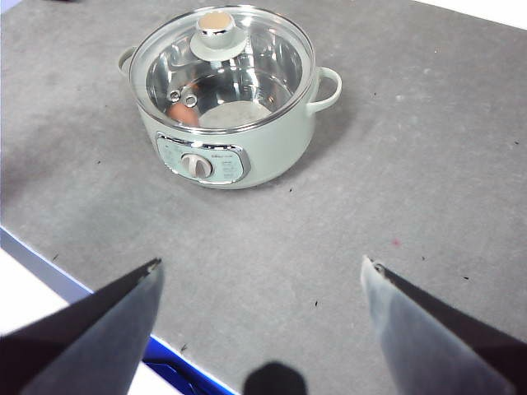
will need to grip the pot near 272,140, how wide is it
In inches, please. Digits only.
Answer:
10
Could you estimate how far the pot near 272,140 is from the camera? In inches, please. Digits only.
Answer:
18
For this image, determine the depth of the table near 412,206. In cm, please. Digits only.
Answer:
51
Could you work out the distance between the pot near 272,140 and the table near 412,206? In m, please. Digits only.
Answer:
0.22
